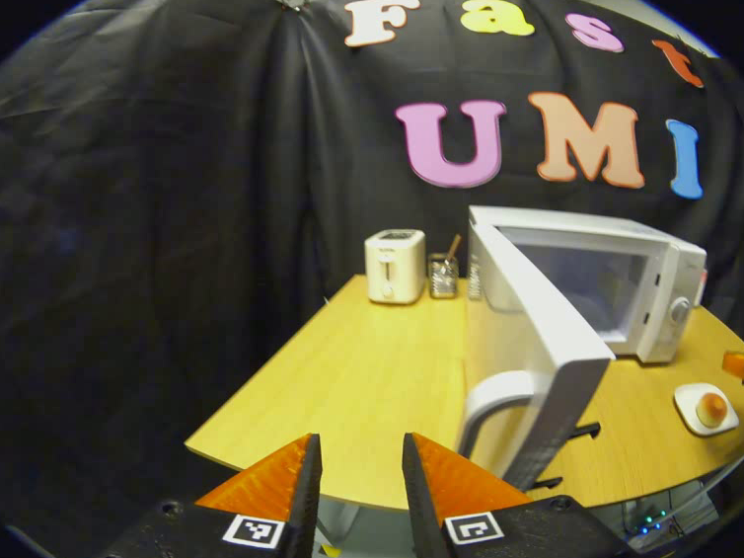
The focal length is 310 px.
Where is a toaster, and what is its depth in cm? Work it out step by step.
Position in the image: (395, 266)
Edge pixels: (365, 267), (424, 267)
Size in pixels = 424 - 365 = 59 px
True size ~ 13.8 cm
Depth = focal length * true size / size in pixels = 310 * 13.8 / 59 = 72.5 cm
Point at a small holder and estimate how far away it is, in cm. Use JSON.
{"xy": [442, 275], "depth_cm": 75.9}
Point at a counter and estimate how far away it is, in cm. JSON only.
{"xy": [340, 385], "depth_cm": 44.6}
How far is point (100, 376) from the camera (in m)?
0.418
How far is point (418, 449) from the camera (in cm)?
11.8
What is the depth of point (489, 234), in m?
0.370
